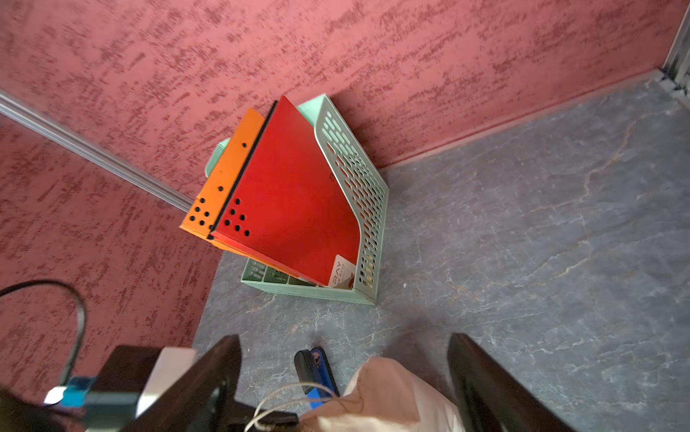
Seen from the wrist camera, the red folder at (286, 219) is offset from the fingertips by 3.5 inches to the left.
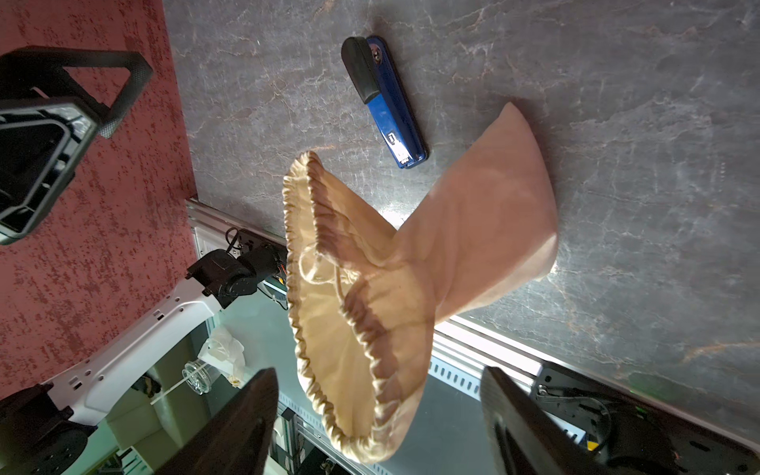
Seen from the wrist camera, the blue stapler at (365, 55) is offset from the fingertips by 0.5 inches to the left.
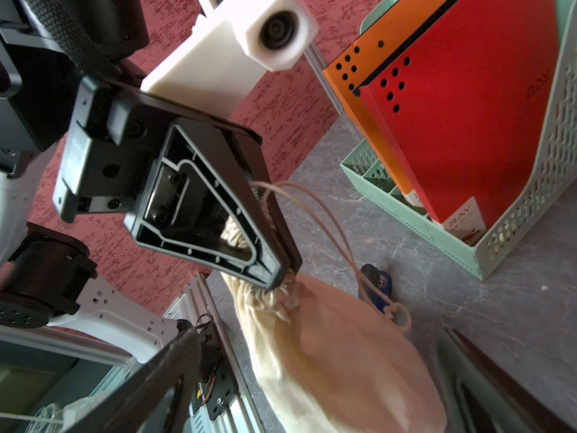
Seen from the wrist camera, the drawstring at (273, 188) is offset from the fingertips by 0.9 inches to the left.
